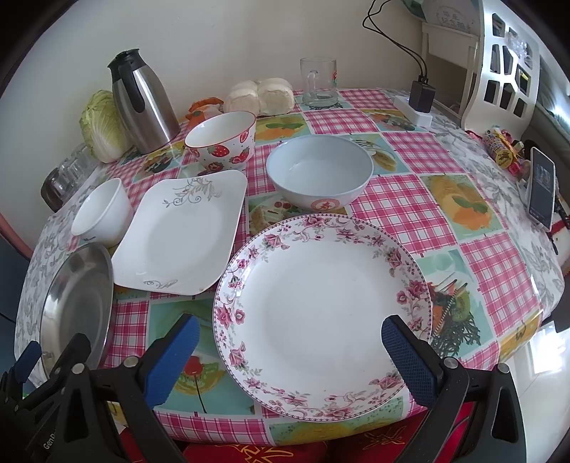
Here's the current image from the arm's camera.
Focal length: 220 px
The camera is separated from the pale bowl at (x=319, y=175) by 243 millimeters.
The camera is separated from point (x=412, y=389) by 65 millimeters.
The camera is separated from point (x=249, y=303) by 189 millimeters.
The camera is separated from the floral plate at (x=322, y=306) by 186 millimeters.
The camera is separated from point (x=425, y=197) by 245 millimeters.
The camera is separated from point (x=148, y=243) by 244 millimeters.
